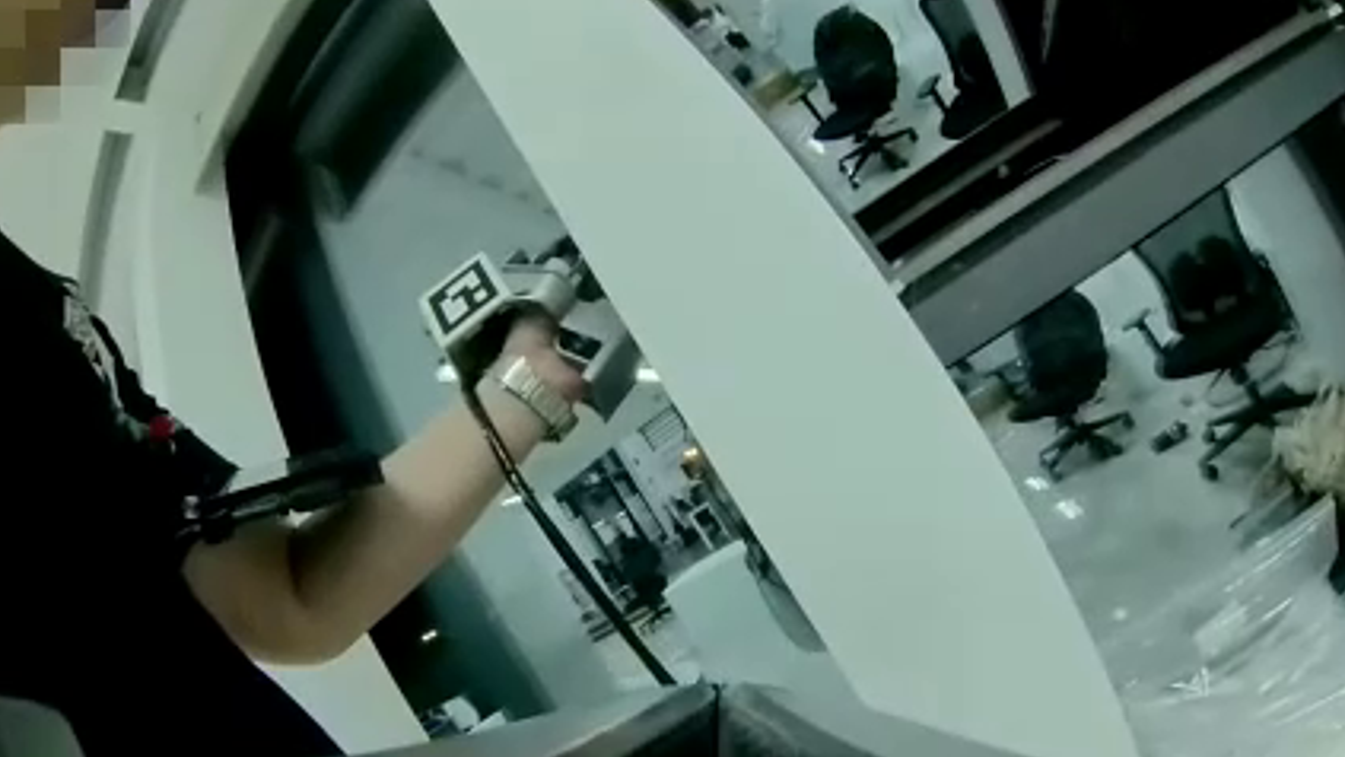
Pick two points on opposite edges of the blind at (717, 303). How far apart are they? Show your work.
Actual size ≈ 9.2 cm
Opposite edges: (641, 352), (848, 222)
Size in pixels = √((848 - 641)² + (352 - 222)²) = 244 px
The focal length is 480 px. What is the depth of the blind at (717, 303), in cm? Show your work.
Distance = focal length × actual size / size in pixels = 480 × 9.2 / 244 = 18.1 cm
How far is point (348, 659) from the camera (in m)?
0.595
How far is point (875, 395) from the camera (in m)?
0.159
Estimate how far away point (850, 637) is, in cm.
17.4
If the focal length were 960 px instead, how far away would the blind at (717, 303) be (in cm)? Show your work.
Distance = focal length × actual size / size in pixels = 960 × 9.2 / 244 = 36.2 cm
